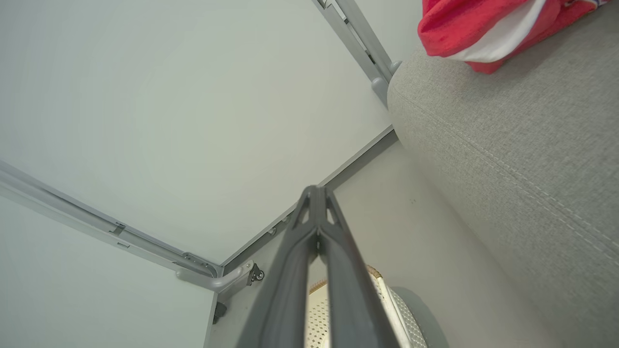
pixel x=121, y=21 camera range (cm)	53.2
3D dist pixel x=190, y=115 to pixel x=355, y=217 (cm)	57.8
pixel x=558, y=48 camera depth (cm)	19.4
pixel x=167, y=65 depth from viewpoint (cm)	59.9
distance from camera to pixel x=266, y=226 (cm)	94.1
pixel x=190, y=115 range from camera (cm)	67.4
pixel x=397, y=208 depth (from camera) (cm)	65.6
